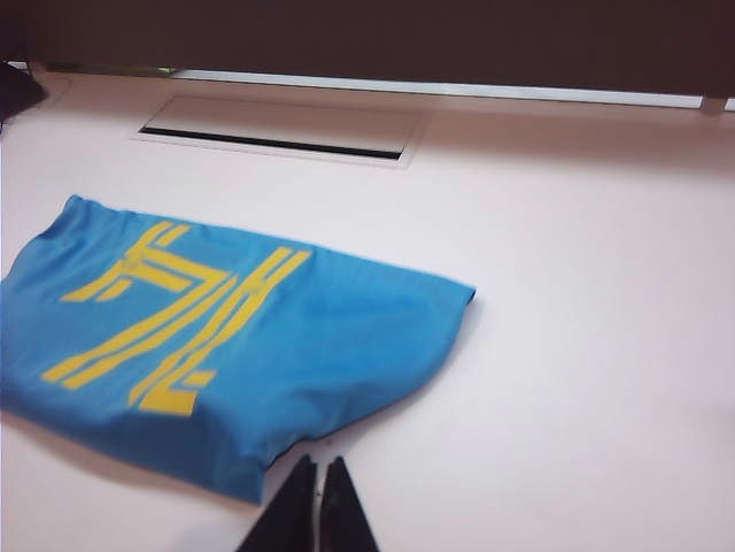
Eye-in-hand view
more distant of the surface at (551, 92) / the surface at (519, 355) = The surface at (551, 92).
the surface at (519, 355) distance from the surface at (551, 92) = 38.7 cm.
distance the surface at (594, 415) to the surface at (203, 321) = 30.9 cm.
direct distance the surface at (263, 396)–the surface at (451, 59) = 46.0 cm.
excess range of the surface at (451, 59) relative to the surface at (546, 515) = 29.3 cm.
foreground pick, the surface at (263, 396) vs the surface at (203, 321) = The surface at (263, 396).
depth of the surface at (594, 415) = 36.2 cm.
